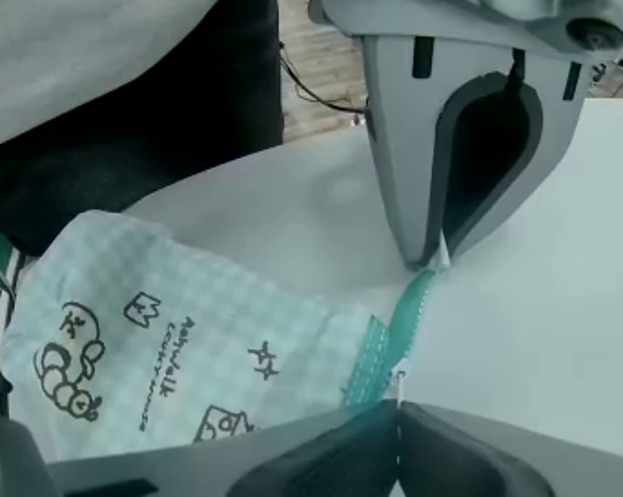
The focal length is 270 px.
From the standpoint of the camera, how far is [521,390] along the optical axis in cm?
9.5

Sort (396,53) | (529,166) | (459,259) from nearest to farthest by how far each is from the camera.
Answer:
(396,53) → (529,166) → (459,259)

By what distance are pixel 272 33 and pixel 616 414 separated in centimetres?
37.8

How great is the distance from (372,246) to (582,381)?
14.0cm

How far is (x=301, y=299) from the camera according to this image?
0.13 metres

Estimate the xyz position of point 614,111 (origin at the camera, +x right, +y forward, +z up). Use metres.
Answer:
(0.338, 0.179, 0.180)

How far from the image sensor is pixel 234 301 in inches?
4.93

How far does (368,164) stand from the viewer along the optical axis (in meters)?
0.19

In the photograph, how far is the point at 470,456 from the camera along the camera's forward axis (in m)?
0.05

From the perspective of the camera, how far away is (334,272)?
0.15m

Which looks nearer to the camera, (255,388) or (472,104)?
(472,104)

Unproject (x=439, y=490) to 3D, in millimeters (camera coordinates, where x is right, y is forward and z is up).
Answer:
(32, 58, -73)

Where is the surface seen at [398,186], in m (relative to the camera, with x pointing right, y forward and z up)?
(0.031, 0.099, 0.024)

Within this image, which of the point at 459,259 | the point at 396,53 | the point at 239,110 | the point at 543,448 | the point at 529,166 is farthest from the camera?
the point at 239,110

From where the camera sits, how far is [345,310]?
123 millimetres

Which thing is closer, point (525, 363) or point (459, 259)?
point (525, 363)

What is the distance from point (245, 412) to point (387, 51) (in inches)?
5.06

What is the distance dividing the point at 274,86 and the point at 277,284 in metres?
0.21

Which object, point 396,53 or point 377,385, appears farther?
point 377,385

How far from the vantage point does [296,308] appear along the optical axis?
12.8 cm

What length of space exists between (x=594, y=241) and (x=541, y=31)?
0.15 metres

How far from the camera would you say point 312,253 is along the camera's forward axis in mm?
157

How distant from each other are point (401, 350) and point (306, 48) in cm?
259.4
